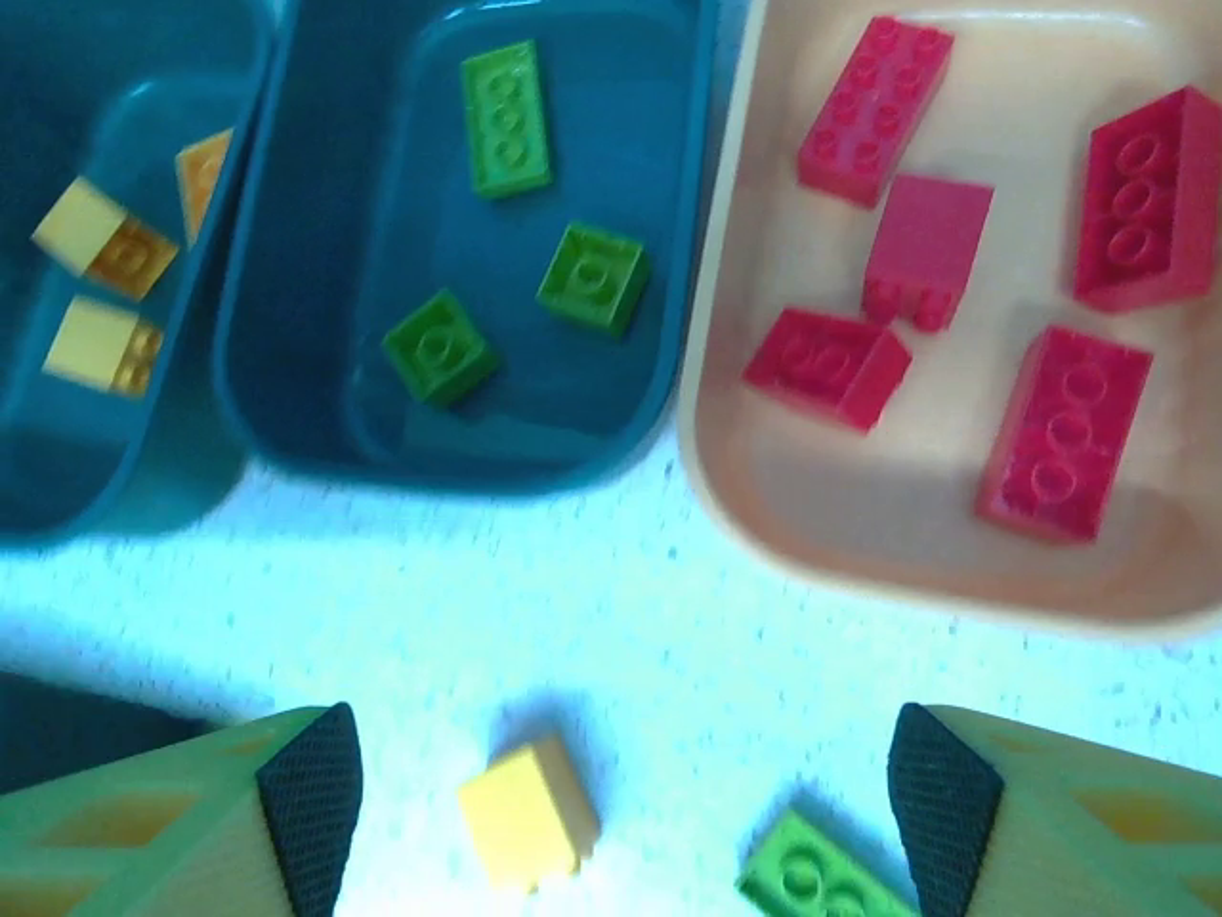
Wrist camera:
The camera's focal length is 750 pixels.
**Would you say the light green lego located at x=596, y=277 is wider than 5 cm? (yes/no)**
no

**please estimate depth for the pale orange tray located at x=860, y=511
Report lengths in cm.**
It's 26.3 cm away.

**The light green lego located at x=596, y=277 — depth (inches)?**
Approximately 11.2 in.

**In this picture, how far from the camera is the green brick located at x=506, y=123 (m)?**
Roughly 0.316 m from the viewpoint.

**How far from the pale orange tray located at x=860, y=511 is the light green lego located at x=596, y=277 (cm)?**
Approximately 13.0 cm.

